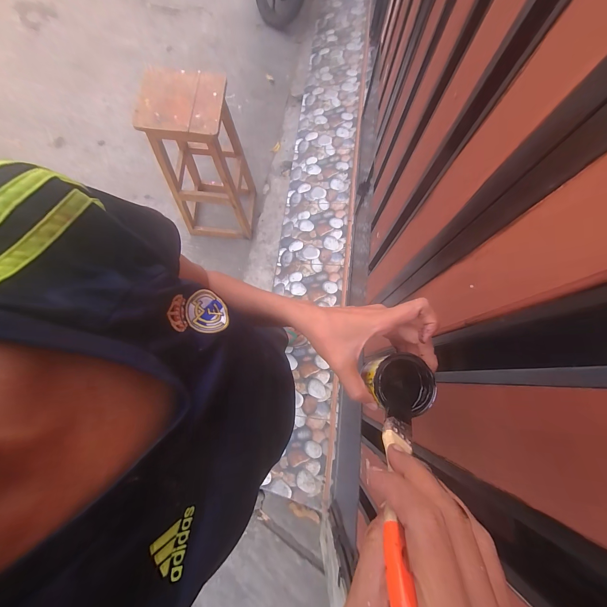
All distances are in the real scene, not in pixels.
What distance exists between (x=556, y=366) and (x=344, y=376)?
168 mm

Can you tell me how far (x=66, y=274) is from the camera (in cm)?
16.4

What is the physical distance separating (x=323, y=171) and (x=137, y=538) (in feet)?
6.052

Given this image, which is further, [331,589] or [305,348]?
[305,348]

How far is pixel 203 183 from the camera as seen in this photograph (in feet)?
5.410

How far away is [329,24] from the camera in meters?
2.051

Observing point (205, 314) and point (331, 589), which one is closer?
point (205, 314)

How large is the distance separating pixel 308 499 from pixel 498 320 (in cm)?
126.0

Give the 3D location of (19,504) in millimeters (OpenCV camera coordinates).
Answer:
(-133, 94, 126)

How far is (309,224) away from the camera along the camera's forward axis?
1613mm

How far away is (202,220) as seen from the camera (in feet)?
5.332

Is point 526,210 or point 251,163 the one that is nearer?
point 526,210

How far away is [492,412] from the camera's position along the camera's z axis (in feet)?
0.890

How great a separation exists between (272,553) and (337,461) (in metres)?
0.597

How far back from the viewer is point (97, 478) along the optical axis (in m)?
0.149

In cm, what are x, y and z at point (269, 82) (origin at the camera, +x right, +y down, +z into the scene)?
(-24.8, -159.4, 194.5)

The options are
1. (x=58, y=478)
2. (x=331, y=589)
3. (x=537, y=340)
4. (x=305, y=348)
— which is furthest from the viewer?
(x=305, y=348)

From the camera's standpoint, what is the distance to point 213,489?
0.217m

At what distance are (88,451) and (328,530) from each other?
1244 millimetres

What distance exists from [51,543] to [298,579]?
5.332ft

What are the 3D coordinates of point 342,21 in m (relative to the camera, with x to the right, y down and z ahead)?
(0.296, -2.157, 2.055)

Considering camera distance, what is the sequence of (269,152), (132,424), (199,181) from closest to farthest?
(132,424) → (199,181) → (269,152)

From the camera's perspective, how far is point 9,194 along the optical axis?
5.88 inches
